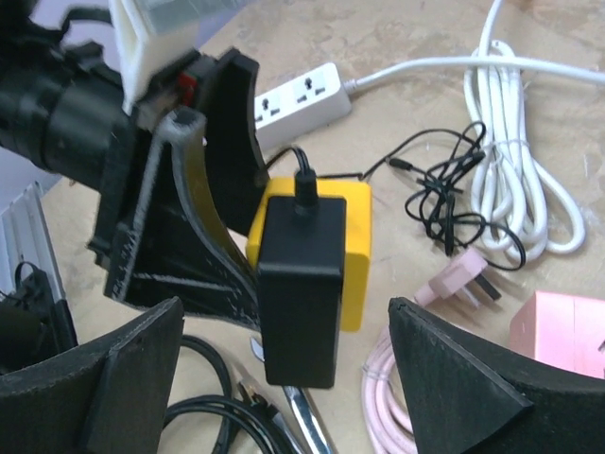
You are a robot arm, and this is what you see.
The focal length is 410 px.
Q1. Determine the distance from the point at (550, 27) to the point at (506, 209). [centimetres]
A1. 19.5 centimetres.

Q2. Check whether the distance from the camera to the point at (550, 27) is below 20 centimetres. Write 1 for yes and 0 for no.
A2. 0

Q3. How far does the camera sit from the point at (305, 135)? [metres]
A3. 0.422 metres.

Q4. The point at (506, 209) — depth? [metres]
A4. 0.278 metres.

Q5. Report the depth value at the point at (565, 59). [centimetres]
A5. 33.7 centimetres.

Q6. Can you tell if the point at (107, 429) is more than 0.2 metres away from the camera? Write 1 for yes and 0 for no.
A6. 0

